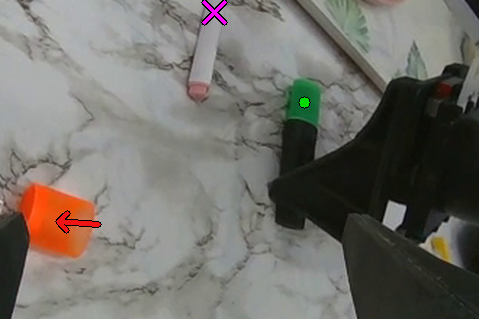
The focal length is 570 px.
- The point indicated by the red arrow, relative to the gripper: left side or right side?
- left
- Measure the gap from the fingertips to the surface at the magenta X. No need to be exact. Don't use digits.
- two hundred twenty-nine millimetres
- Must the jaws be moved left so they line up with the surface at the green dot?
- no
